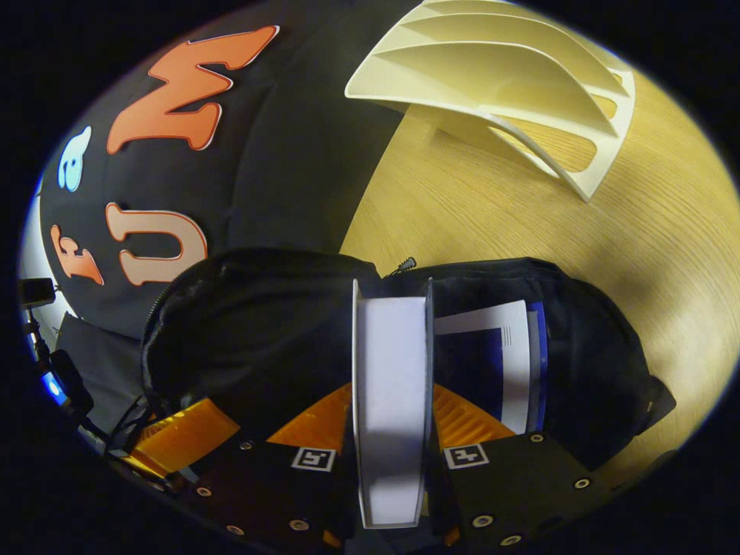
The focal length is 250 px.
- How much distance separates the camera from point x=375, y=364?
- Point x=375, y=364 lies at roughly 11.1 centimeters from the camera.
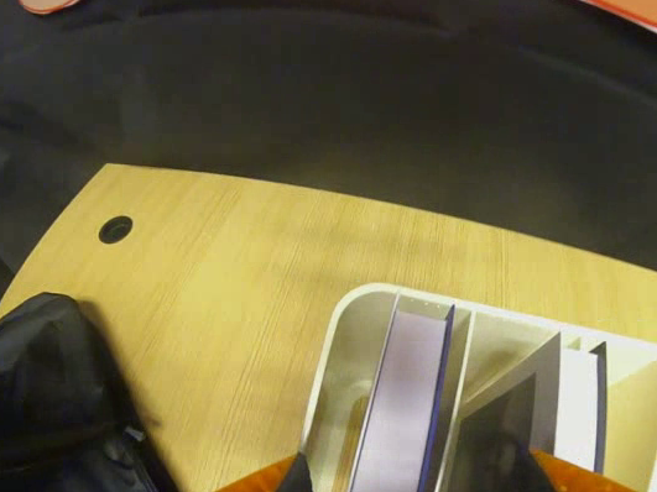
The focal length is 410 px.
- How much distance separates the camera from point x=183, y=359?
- Point x=183, y=359 lies at roughly 41.9 centimeters from the camera.
